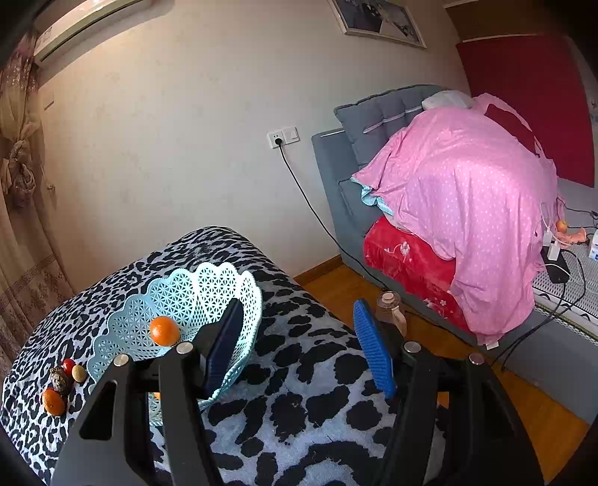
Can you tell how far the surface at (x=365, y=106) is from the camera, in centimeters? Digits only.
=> 109.4
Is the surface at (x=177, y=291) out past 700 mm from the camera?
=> No.
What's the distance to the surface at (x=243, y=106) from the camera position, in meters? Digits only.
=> 1.089
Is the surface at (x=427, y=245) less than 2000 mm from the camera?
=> Yes.
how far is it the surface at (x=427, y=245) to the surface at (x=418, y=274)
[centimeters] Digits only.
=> 13.1
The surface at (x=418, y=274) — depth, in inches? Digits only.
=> 34.6
